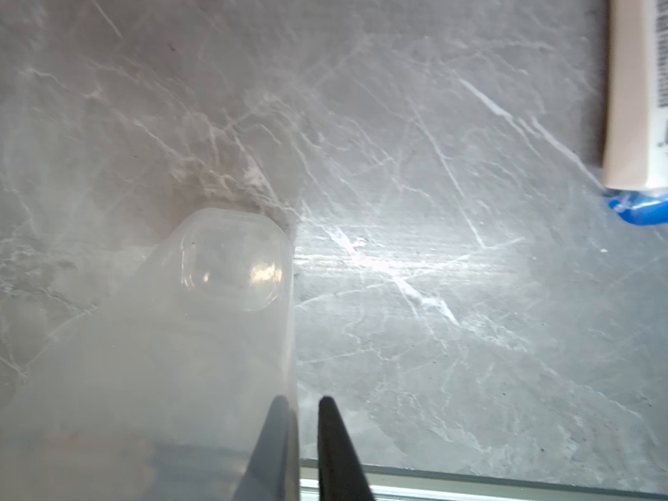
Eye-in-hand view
- the spot at pixel (x=610, y=19) distance from viewpoint (millimeters): 144
- relative depth the spot at pixel (x=652, y=350) wrt the spot at pixel (x=71, y=128) (millimeters): 69
- the spot at pixel (x=321, y=274) or the spot at pixel (x=527, y=401) farther away: spot at pixel (x=527, y=401)
